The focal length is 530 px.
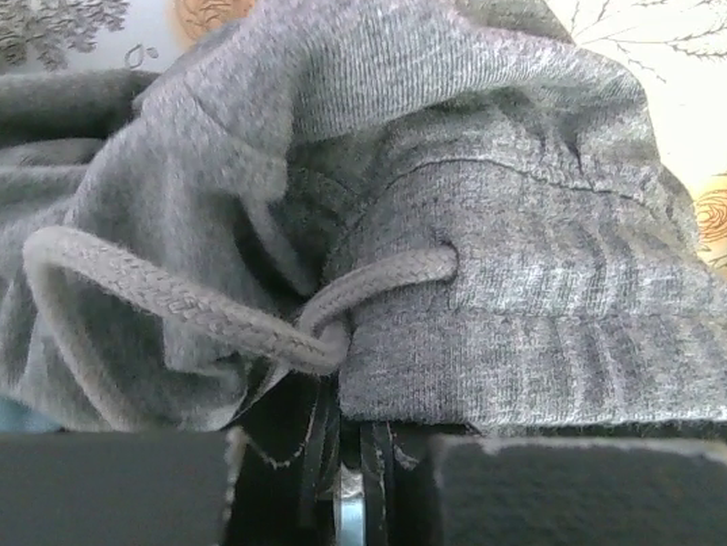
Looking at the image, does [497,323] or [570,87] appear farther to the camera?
[570,87]

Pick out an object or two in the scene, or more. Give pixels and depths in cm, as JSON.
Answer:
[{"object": "looped drawstring", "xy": [168, 297], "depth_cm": 8.8}]

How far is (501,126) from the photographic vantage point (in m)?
0.100

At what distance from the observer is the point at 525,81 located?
99 mm

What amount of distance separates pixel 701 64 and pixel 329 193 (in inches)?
4.97

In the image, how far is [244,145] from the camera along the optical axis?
96 mm

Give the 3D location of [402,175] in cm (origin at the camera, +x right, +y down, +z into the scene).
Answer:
(0.7, -1.8, 10.1)

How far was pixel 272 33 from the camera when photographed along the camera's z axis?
0.305ft

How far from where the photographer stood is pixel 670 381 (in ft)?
0.246

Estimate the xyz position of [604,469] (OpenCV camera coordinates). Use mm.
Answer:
(15, 12, 32)

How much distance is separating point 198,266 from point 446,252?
4.9cm

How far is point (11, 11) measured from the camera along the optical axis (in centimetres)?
17.0

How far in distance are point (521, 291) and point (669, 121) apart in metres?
0.123

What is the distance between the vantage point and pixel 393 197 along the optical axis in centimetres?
10.1

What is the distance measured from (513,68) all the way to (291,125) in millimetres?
42

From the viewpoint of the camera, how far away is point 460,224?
8.9cm
